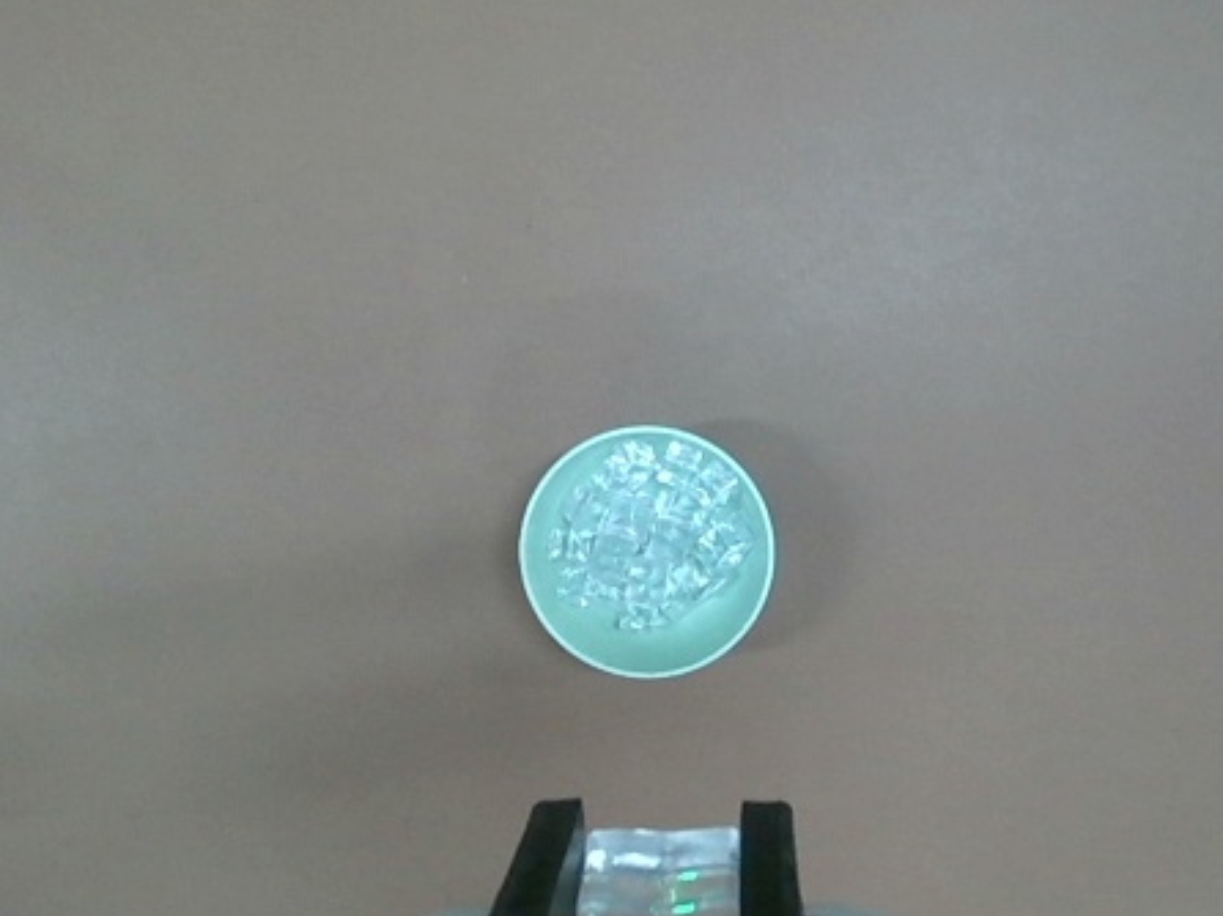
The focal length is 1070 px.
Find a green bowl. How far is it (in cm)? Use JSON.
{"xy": [643, 654], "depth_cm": 58.3}
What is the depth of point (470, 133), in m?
0.587
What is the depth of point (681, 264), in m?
0.594
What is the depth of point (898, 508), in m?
0.606
